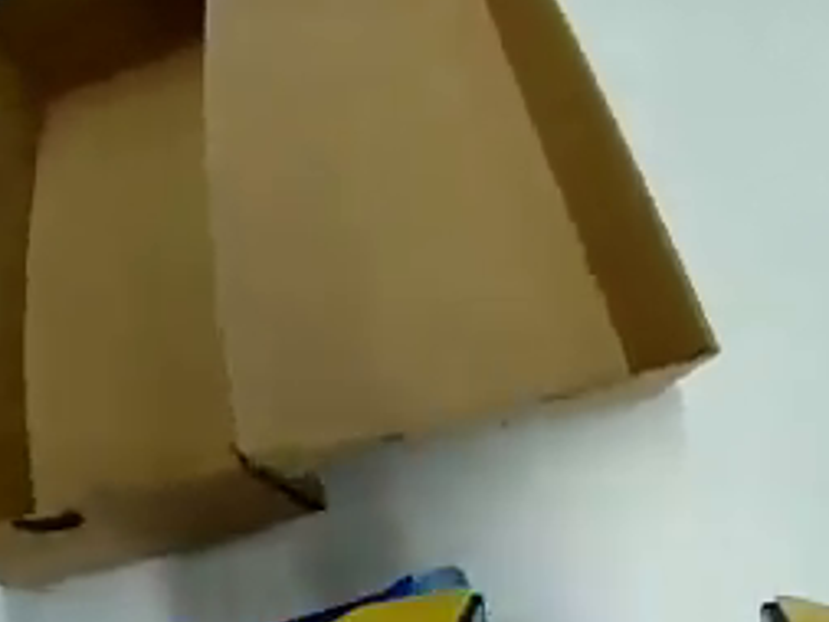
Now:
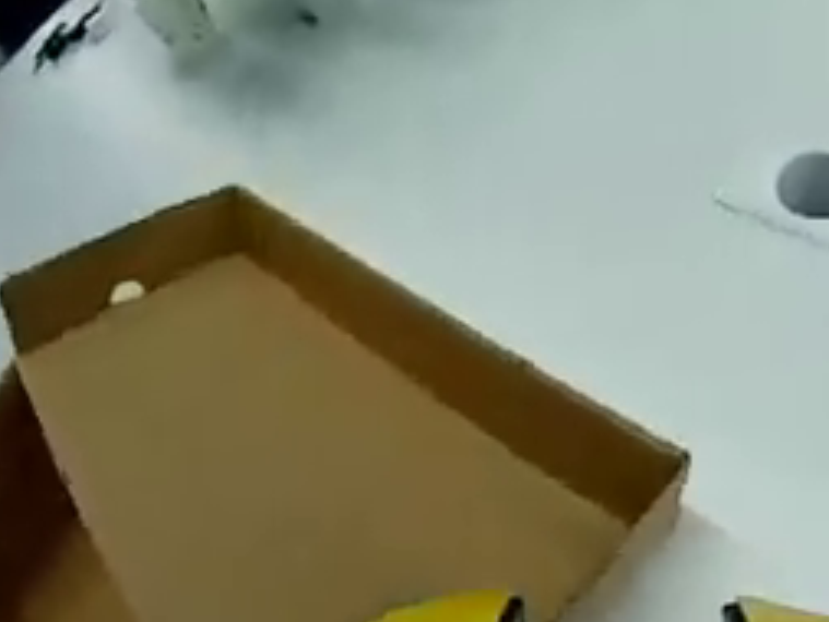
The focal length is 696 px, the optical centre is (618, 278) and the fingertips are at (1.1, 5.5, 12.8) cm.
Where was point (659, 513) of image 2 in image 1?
[660, 377]
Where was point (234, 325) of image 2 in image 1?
out of view
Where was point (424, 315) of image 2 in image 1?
[593, 106]
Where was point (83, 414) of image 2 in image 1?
out of view
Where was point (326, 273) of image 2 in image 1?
[527, 10]
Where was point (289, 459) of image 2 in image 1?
[410, 133]
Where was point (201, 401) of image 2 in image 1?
[363, 36]
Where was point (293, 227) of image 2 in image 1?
out of view
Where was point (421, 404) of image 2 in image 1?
[536, 164]
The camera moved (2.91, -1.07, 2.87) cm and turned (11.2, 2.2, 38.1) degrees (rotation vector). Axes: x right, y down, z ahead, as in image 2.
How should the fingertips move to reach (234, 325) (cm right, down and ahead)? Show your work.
In image 1: out of view, so can't triangulate
Depth ≈ 30.0 cm
Right of the camera ≈ -18.6 cm
Down from the camera ≈ 2.3 cm
From the fingertips = (right, down, depth) - fingertips = (-18.6, 2.3, 30.0) - (1.1, 5.5, 12.8) = (-19.7, -3.2, 17.2) cm
Between the fingers? no
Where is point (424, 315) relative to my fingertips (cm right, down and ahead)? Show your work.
In image 1: (593, 106)
Lens distortion: small
With the camera's turn undone = (593, 106) rotated by (-11.2, -2.2, -38.1) degrees = (513, 295)
Disparity in x = 513 - 424 = 89 px
Pixels from centre = 513 - 618 = -105 px
Depth = (focal length * move right - pixels from centre * move ahead) / disparity = (696 * 2.91 - (-105) * 2.87) / 89 = (2025.36 - (-301.35)) / 89 = 2326.71 / 89 = 26.1 cm
Right of the camera ≈ -7.5 cm
Down from the camera ≈ 1.4 cm
From the fingertips = (right, down, depth) - fingertips = (-7.5, 1.4, 26.1) - (1.1, 5.5, 12.8) = (-8.6, -4.1, 13.3) cm
Between the fingers? no
